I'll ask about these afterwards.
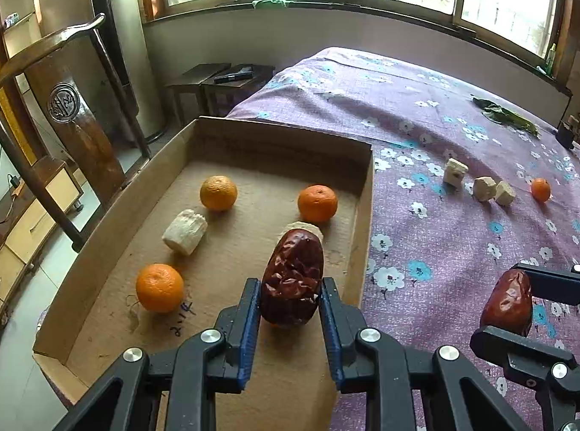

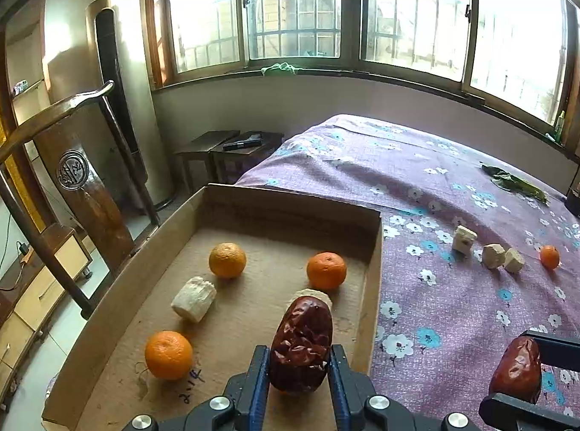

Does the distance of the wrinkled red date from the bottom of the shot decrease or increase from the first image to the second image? Decrease.
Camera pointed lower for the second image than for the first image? No.
